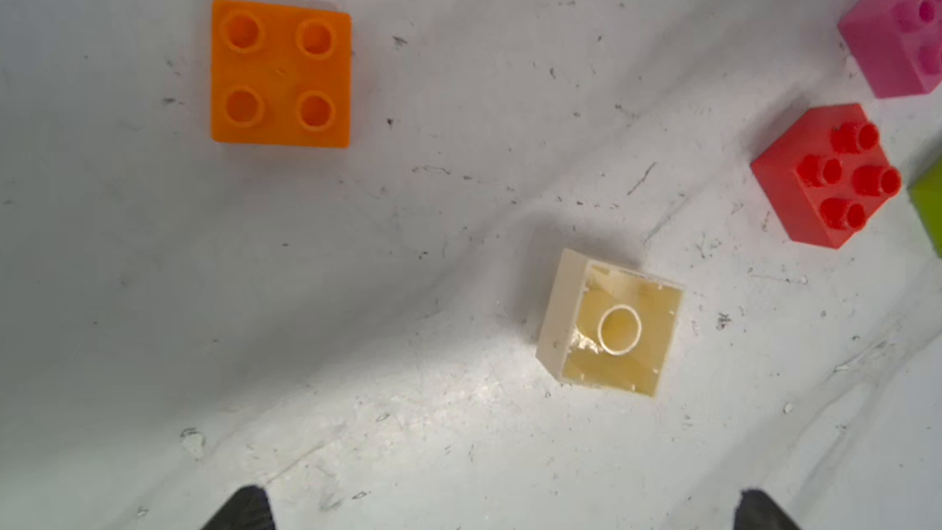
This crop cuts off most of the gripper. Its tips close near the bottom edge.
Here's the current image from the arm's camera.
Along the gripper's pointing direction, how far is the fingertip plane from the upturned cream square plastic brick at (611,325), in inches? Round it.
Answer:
2 inches.
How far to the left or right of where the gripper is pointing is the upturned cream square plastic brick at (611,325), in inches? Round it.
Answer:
Right 1 inch.
